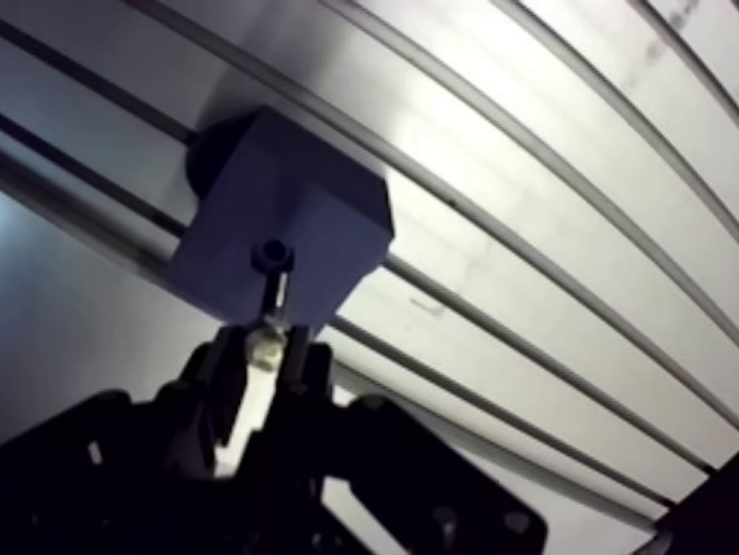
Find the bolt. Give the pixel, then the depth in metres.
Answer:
(270, 303), 0.190 metres

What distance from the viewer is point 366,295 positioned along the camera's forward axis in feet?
1.06

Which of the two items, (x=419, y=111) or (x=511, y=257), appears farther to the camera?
(x=511, y=257)

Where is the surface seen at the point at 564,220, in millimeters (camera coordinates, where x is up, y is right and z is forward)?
(32, 109, 305)

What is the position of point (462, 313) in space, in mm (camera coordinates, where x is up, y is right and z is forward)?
(-22, 56, 336)

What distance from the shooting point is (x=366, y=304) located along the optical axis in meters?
0.33

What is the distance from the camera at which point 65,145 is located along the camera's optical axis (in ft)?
0.90

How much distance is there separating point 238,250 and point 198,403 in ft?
0.37

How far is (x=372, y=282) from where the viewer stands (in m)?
0.32

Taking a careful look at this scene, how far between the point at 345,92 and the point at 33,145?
181 mm

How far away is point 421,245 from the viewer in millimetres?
310

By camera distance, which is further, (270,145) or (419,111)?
(419,111)

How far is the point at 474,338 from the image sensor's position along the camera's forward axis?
13.40 inches

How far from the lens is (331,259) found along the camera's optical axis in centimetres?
23.5

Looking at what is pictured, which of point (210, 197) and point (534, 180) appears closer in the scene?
point (210, 197)

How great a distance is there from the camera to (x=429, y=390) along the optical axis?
0.36m

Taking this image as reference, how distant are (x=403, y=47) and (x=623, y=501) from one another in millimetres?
405

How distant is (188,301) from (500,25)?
22.5 centimetres
